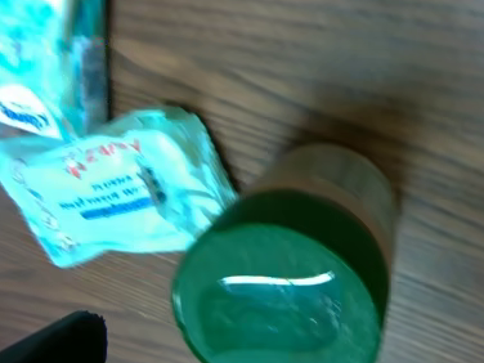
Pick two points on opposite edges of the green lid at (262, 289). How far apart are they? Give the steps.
Physical size ≈ 5.7 cm
Edges: (181, 265), (381, 325)
Size in the image = √((381 − 181)² + (325 − 265)²) = 209 px
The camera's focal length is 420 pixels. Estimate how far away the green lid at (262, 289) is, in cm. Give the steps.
Depth = focal length × physical size ÷ size in the image = 420 × 5.7 ÷ 209 = 11.5 cm
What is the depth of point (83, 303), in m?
0.269
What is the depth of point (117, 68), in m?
0.202
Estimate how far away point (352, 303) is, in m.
0.106
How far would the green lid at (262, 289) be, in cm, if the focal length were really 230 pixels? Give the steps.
Depth = focal length × physical size ÷ size in the image = 230 × 5.7 ÷ 209 = 6.3 cm
